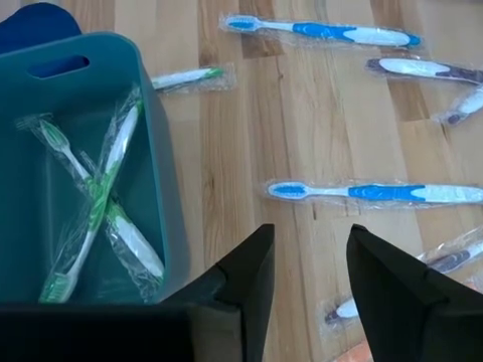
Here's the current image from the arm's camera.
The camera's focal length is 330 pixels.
Measured from the camera, the blue toothbrush at pixel (x=366, y=35) is 0.31 m away.
The gap from the gripper tips to the green toothbrush at pixel (x=60, y=285) is around 0.23 m.
The lateral and vertical move bringing the gripper in line with the blue toothbrush at pixel (x=366, y=35) is 0.07 m right and 0.08 m up.
